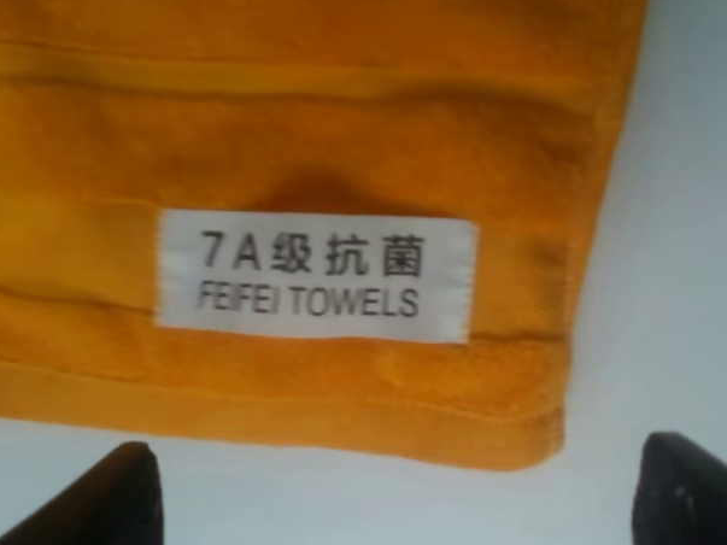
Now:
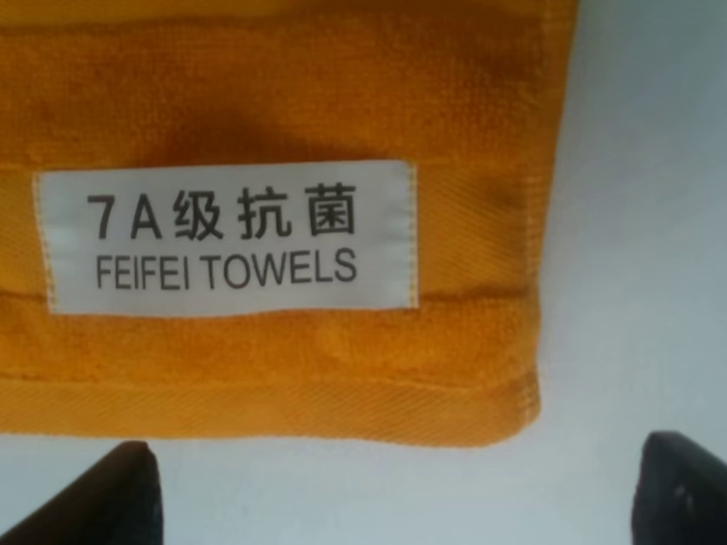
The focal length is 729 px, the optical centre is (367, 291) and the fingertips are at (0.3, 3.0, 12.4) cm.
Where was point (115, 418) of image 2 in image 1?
[192, 421]
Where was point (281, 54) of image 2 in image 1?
[376, 129]
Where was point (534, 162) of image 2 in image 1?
[579, 230]
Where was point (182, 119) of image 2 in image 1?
[288, 175]
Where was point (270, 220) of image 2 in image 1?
[351, 260]
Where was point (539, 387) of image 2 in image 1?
[565, 423]
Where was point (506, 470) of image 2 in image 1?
[528, 498]
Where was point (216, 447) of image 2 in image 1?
[273, 455]
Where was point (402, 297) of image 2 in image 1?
[454, 333]
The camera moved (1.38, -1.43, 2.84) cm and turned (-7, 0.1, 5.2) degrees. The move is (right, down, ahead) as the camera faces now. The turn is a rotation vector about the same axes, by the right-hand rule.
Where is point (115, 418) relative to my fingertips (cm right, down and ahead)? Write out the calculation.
Match in image 1: (192, 421)
Lens distortion: small
Corrected for the turn = (192, 421) rotated by (7, -0.1, -5.2) degrees = (202, 346)
Shift in x = 202 - 115 = 87 px
Pixels from centre = 202 - 367 = -165 px
Depth = (focal length * move right - pixels from centre * move ahead) / shift = (729 * 1.38 - (-165) * 2.84) / 87 = (1006.02 - (-468.6)) / 87 = 1474.62 / 87 = 16.9 cm
Right of the camera = (x - centre x) * depth / focal length = (115 - 367) * 16.9 / 729 = -5.8 cm
Down from the camera = (y - centre y) * depth / focal length = (418 - 291) * 16.9 / 729 = 2.9 cm
Offset = (right, down, depth) - fingertips = (-5.8, 2.9, 16.9) - (0.3, 3.0, 12.4) = (-6.1, -0.1, 4.5) cm
Between the fingers? no
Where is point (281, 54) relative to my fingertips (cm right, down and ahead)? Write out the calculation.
Match in image 1: (376, 129)
Lens distortion: small
Corrected for the turn = (376, 129) rotated by (7, -0.1, -5.2) degrees = (356, 32)
Shift in x = 356 - 281 = 75 px
Pixels from centre = 356 - 367 = -11 px
Depth = (focal length * move right - pixels from centre * move ahead) / shift = (729 * 1.38 - (-11) * 2.84) / 75 = (1006.02 - (-31.24)) / 75 = 1037.26 / 75 = 13.8 cm
Right of the camera = (x - centre x) * depth / focal length = (281 - 367) * 13.8 / 729 = -1.6 cm
Down from the camera = (y - centre y) * depth / focal length = (54 - 291) * 13.8 / 729 = -4.5 cm
Offset = (right, down, depth) - fingertips = (-1.6, -4.5, 13.8) - (0.3, 3.0, 12.4) = (-1.9, -7.5, 1.4) cm
Between the fingers? no
